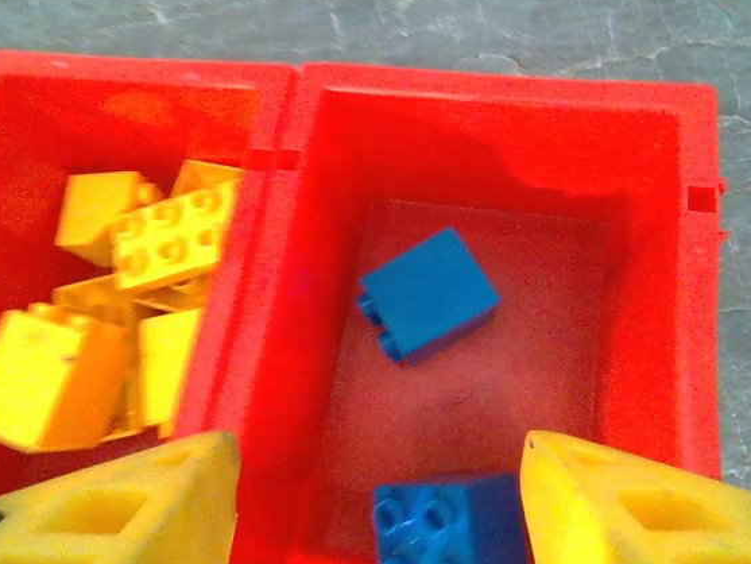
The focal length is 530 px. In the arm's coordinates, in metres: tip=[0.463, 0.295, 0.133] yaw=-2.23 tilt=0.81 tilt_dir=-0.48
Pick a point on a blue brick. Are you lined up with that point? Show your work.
Blue brick: pixel (452, 533)
Where the gripper would land if it went straight down: (434, 451)
Gap right in the image: about 0.008 m
Gap up in the image: about -0.020 m
Image right, in the arm's axes = (cos(yaw), sin(yaw)) = (cos(-2.23), sin(-2.23)) = (-0.612, -0.790)
Image up, in the arm's axes = (-sin(yaw), cos(yaw)) = (0.790, -0.612)
Move = gap right * image right + gap up * image up = 0.008 * (-0.612, -0.790) + (-0.020) * (0.790, -0.612) = (-0.021, 0.006) m
Target = tip + move = (0.463, 0.295) + (-0.021, 0.006) = (0.442, 0.301) m
Length of the move = sqrt((-0.021)^2 + 0.006^2) = 0.022 m
Lined up (within 0.02 m)? 0.022 >= 0.02, so no
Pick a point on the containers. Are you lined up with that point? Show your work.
Containers: pixel (266, 277)
Where the gripper would land if it went straight down: (434, 451)
Gap right in the image: about -0.036 m
Gap up in the image: about 0.045 m
Image right, in the arm's axes = (cos(yaw), sin(yaw)) = (cos(-2.23), sin(-2.23)) = (-0.612, -0.790)
Image up, in the arm's axes = (-sin(yaw), cos(yaw)) = (0.790, -0.612)
Move = gap right * image right + gap up * image up = -0.036 * (-0.612, -0.790) + 0.045 * (0.790, -0.612) = (0.058, 0.001) m
Target = tip + move = (0.463, 0.295) + (0.058, 0.001) = (0.521, 0.296) m
Length of the move = sqrt(0.058^2 + 0.001^2) = 0.058 m
Lined up (within 0.02 m)? 0.058 >= 0.02, so no
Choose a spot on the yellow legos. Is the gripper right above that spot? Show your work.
Yellow legos: pixel (165, 243)
Where the gripper would land if it went straight down: (434, 451)
Gap right in the image: about -0.095 m
Gap up in the image: about 0.074 m
Image right, in the arm's axes = (cos(yaw), sin(yaw)) = (cos(-2.23), sin(-2.23)) = (-0.612, -0.790)
Image up, in the arm's axes = (-sin(yaw), cos(yaw)) = (0.790, -0.612)
Move = gap right * image right + gap up * image up = -0.095 * (-0.612, -0.790) + 0.074 * (0.790, -0.612) = (0.117, 0.030) m
Target = tip + move = (0.463, 0.295) + (0.117, 0.030) = (0.580, 0.325) m
Length of the move = sqrt(0.117^2 + 0.030^2) = 0.121 m
Lined up (within 0.02 m)? 0.121 >= 0.02, so no
